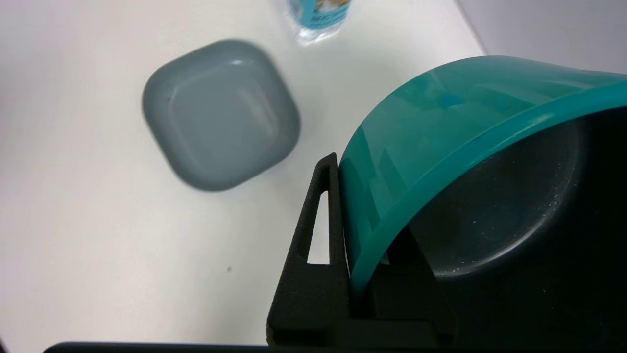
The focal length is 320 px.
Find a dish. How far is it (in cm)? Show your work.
Location: (220, 115)
Edges: (159, 147), (283, 81)
Apparent size = √((283 - 159)² + (147 - 81)²) = 140 px
True size ≈ 14.4 cm
Depth = focal length · true size / apparent size = 320 · 14.4 / 140 = 32.9 cm
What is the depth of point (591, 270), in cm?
9.7
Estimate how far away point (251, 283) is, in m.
0.318
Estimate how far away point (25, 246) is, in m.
0.288
